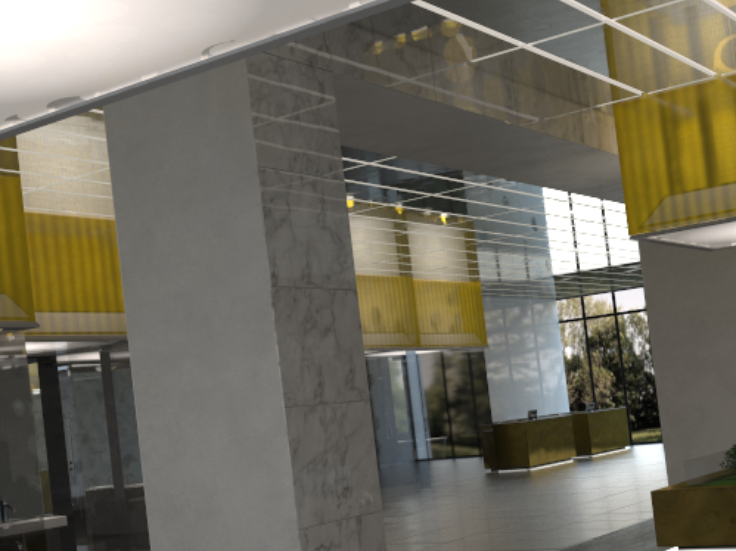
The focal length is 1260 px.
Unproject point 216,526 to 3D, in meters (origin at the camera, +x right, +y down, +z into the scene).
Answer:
(-1.30, 2.15, 10.58)

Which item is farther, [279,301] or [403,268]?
[403,268]

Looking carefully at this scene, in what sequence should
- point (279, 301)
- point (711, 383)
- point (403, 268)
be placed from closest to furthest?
point (279, 301) < point (711, 383) < point (403, 268)

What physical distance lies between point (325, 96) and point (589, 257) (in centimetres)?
2566

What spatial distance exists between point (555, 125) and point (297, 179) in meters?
6.03

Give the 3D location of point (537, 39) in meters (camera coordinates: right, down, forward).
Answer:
(1.69, -2.41, 13.69)

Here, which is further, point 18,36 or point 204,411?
point 204,411

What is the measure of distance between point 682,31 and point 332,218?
5.02 meters

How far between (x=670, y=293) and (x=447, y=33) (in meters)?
11.1

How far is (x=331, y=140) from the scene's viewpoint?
11.6 m

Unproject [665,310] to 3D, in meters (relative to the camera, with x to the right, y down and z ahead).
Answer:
(5.05, 0.65, 22.89)

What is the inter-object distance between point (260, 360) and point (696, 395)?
13.8 m

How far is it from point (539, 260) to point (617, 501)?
11.0m

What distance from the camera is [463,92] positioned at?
46.3 ft

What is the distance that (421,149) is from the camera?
1578 centimetres

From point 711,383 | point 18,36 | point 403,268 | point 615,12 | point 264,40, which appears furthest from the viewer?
point 403,268

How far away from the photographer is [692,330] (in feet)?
74.4

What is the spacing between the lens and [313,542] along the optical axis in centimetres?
1031

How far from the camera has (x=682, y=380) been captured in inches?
894

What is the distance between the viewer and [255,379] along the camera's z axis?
10423mm

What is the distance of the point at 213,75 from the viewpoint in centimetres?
1074

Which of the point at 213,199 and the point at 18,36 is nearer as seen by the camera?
the point at 18,36

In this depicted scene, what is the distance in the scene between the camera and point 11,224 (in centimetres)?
1633
